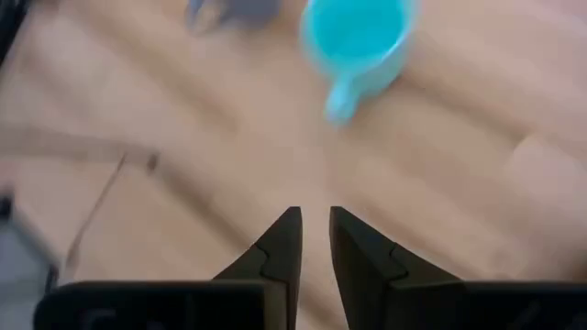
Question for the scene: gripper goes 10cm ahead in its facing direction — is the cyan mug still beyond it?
yes
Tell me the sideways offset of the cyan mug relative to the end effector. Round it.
5cm to the right, roughly.
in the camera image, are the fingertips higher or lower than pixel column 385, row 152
In the camera image, the fingertips appear lower than pixel column 385, row 152.
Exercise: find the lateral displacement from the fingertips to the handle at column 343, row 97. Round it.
3cm to the right to line up with the handle at column 343, row 97.
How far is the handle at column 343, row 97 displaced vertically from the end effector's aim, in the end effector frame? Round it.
That's 2cm up, gripper frame.
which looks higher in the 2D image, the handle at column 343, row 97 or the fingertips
The handle at column 343, row 97 is higher in the 2D image.
